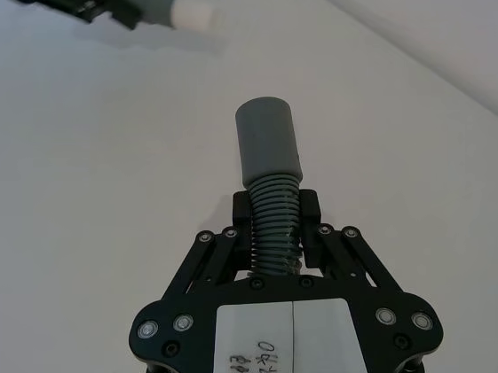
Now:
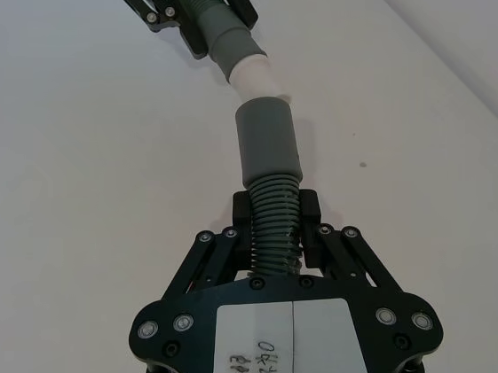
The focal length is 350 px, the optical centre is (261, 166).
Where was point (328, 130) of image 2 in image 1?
[199, 100]
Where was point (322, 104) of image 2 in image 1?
[188, 75]
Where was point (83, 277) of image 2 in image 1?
out of view
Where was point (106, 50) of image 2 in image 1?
out of view
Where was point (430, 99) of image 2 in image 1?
[297, 42]
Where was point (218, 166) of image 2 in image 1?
[91, 166]
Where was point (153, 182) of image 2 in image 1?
[22, 203]
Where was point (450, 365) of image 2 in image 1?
hidden
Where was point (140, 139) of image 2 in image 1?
out of view
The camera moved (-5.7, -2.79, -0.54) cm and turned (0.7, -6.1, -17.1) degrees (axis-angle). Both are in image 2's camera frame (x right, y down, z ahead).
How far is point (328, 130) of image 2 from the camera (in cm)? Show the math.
Same point in image 1: (199, 100)
Lens distortion: small
With the camera's turn undone = (199, 100) rotated by (-0.7, 6.1, 17.1) degrees = (258, 95)
Disparity in x = 258 - 328 = -70 px
Pixels from centre = 258 - 261 = -3 px
Depth = (focal length * move right - pixels from centre * move ahead) / disparity = (350 * (-5.7) - (-3) * (-0.54)) / (-70) = (-1995 - 1.62) / (-70) = -1996.62 / (-70) = 28.5 cm
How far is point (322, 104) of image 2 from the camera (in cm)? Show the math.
Same point in image 1: (188, 75)
Lens distortion: small
With the camera's turn undone = (188, 75) rotated by (-0.7, 6.1, 17.1) degrees = (255, 69)
Disparity in x = 255 - 322 = -67 px
Pixels from centre = 255 - 261 = -6 px
Depth = (focal length * move right - pixels from centre * move ahead) / disparity = (350 * (-5.7) - (-6) * (-0.54)) / (-67) = (-1995 - 3.24) / (-67) = -1998.24 / (-67) = 29.8 cm
